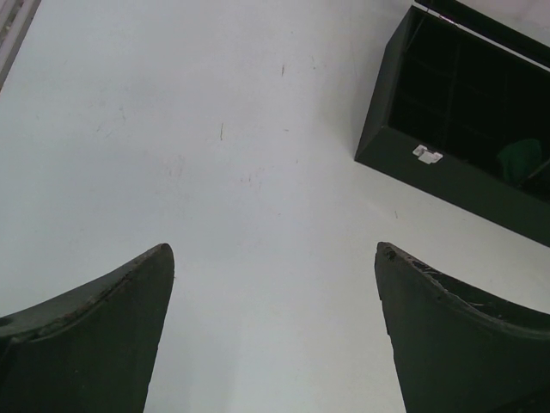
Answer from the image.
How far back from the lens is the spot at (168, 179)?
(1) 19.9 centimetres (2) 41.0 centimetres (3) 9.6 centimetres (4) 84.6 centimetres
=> 2
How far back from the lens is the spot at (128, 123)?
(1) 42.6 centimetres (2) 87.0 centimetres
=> 1
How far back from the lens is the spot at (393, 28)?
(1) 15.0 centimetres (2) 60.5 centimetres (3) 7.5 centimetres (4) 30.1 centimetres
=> 2
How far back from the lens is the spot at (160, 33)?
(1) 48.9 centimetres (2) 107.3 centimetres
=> 1
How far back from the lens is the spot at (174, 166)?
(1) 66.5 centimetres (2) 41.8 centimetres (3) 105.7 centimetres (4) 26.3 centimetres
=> 2
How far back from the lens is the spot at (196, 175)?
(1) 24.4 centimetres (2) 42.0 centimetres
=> 2
